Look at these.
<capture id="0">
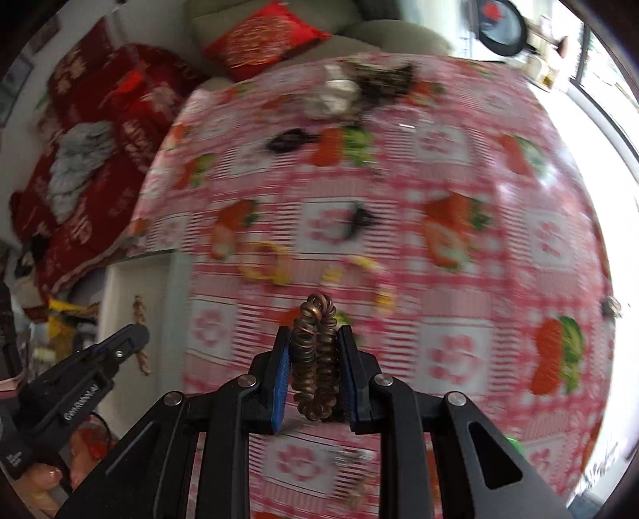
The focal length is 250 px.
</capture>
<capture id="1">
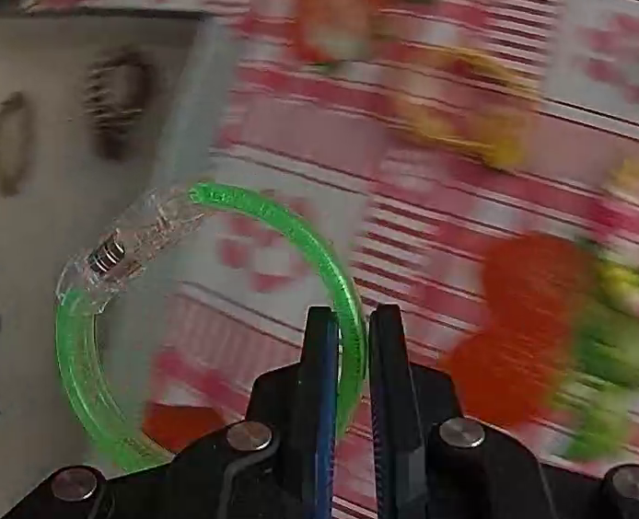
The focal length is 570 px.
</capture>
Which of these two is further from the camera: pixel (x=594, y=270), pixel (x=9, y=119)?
pixel (x=9, y=119)
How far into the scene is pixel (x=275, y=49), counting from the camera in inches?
10.1
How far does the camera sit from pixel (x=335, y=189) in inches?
9.3
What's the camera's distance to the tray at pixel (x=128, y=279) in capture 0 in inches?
13.2
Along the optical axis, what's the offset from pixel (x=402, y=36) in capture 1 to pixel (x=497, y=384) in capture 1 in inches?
-1.3
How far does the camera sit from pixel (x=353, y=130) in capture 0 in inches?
11.2
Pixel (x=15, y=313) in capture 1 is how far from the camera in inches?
11.1
